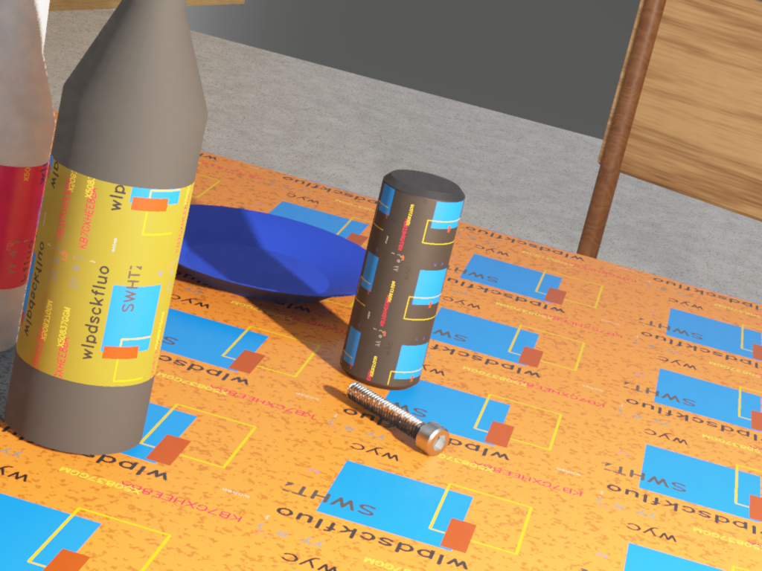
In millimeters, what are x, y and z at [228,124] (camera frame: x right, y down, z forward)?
(-385, -407, 4760)

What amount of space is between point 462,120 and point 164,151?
4526 millimetres

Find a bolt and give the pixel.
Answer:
(402, 420)

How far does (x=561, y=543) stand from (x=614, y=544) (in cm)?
3.5

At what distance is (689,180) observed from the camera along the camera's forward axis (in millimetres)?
2432

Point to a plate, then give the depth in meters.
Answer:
(268, 256), 1.401 meters

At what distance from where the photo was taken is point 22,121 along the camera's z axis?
106.0 cm

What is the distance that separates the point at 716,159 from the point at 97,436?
154.5cm

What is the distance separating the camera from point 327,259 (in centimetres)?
140.8

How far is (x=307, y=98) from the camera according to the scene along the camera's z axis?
5261mm

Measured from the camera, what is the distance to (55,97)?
4616 millimetres

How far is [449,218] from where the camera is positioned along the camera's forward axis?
1.170m

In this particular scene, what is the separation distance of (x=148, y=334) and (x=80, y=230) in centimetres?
7.0

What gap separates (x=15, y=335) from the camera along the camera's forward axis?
1119 mm

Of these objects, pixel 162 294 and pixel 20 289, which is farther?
pixel 20 289

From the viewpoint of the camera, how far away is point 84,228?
3.153ft

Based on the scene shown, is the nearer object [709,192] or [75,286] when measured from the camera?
[75,286]

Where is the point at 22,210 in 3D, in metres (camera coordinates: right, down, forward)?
(-0.206, -0.043, 1.081)
